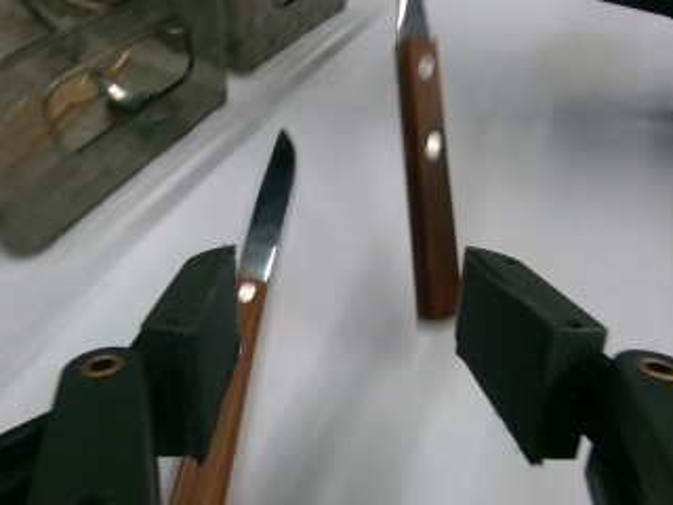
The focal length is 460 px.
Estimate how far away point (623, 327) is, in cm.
18.8
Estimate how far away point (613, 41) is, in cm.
36.8
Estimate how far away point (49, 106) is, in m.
0.166
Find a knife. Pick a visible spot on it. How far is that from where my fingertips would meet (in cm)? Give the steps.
Where the fingertips would meet: pixel (350, 278), depth ≈ 11.2 cm
Knife: pixel (434, 247), depth ≈ 15.0 cm
Ahead = object depth - fingertip depth = 15.0 - 11.2 = 3.8 cm
Right of the fingertips ≈ 3.1 cm
Down from the fingertips ≈ -0.8 cm
Straight-line distance = √(ahead² + right² + down²) = √(3.8² + 3.1² + (-0.8)²) = 5.0 cm
